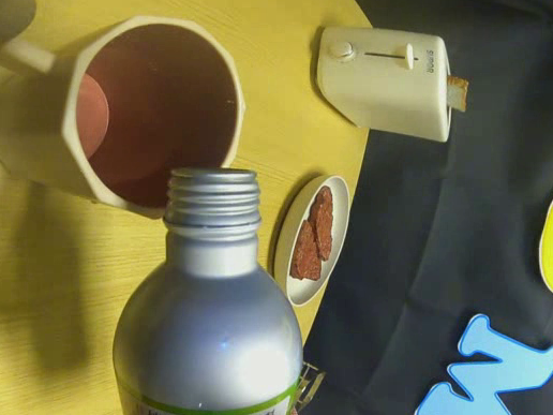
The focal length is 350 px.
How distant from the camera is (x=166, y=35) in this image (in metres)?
0.14

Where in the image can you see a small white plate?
(307, 236)

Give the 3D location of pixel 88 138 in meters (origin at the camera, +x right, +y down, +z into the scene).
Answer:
(-0.113, -0.056, 0.196)

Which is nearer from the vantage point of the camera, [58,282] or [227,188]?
[227,188]

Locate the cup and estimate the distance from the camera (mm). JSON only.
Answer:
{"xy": [135, 113], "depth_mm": 195}

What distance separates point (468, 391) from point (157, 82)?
0.85m

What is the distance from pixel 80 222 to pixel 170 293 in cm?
16.3

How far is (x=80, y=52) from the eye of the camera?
0.09 m

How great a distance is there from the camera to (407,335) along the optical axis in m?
0.69

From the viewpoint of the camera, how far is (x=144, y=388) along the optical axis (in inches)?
3.04

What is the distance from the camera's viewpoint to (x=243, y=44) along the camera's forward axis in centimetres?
32.6

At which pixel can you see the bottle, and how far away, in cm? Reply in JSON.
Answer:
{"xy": [208, 349], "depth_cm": 7.8}

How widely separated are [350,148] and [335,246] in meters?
0.19

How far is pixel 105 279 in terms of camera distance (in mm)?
232

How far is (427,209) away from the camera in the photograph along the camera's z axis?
2.331 feet

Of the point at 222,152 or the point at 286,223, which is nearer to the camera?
the point at 222,152

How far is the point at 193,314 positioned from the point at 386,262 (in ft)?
2.31

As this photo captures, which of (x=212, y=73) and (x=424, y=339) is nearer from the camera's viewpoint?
(x=212, y=73)

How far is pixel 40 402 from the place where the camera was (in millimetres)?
177

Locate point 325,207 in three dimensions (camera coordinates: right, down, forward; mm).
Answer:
(71, -2, 508)

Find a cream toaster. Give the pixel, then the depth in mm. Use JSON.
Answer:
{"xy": [387, 80], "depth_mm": 381}
